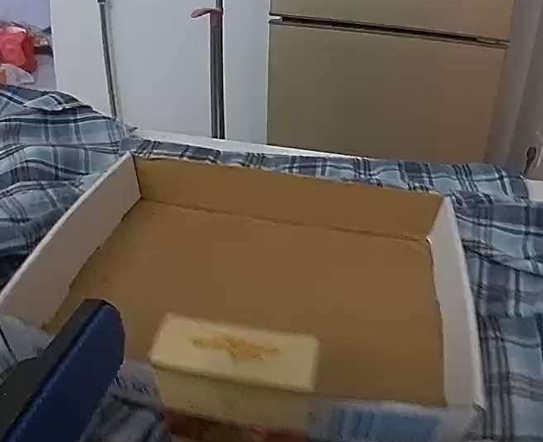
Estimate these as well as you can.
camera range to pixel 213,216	37.8 centimetres.
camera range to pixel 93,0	158.4 centimetres.
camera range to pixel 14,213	34.0 centimetres.
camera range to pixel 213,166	36.7 centimetres.
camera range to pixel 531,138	141.3 centimetres.
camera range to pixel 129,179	37.2 centimetres.
